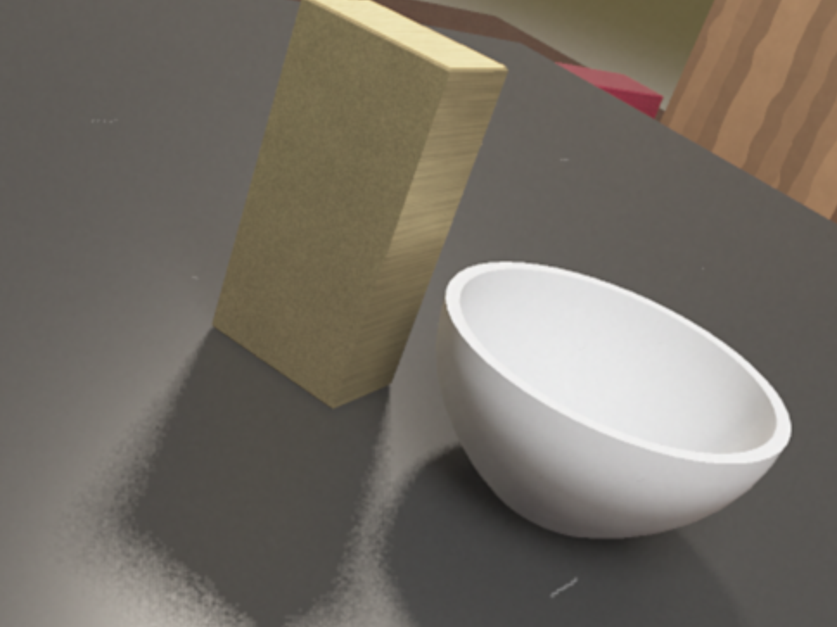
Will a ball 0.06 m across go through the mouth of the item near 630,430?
yes

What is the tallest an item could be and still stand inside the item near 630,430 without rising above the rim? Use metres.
0.04

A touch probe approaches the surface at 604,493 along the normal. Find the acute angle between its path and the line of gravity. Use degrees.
70

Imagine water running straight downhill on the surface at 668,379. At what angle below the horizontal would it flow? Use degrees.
70

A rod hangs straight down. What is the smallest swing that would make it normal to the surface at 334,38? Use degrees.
90

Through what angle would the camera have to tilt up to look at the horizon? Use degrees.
24

